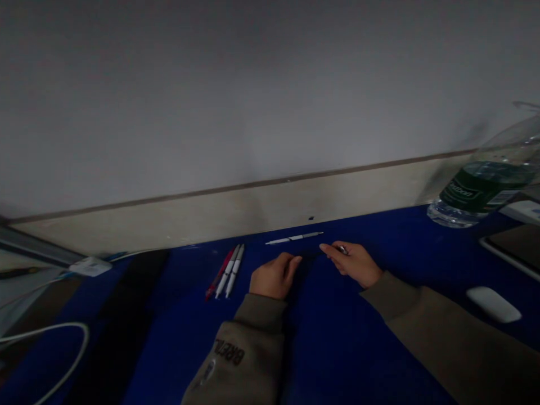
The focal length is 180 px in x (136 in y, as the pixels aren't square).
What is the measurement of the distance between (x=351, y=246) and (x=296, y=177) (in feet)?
0.690

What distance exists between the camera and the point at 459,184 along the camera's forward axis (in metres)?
0.320

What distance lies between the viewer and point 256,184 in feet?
1.254

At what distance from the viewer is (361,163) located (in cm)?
36.0

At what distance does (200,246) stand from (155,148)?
308mm

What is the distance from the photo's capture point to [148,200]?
1.336ft

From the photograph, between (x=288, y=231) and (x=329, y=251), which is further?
(x=288, y=231)

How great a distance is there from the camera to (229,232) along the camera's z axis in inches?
18.66

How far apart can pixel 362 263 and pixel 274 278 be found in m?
0.153

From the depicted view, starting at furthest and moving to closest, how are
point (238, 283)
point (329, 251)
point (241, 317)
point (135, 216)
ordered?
1. point (135, 216)
2. point (238, 283)
3. point (329, 251)
4. point (241, 317)

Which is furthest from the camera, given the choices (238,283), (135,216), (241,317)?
(135,216)

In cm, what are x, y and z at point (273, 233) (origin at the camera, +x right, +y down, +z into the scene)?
(1.1, 10.7, 47.4)

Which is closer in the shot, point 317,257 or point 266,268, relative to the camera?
point 266,268

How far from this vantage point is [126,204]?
1.357ft

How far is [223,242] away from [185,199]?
174mm

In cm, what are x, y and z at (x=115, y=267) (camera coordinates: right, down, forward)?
(-36.5, 20.8, 49.6)

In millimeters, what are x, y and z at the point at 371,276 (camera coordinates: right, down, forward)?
(166, 161, 276)

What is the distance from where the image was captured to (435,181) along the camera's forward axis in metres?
0.418

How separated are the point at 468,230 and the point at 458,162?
0.238 meters

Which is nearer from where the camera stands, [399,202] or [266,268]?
[266,268]

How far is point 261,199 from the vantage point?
16.07 inches

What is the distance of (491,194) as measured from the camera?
28.2 centimetres

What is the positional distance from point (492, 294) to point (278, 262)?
0.358 meters
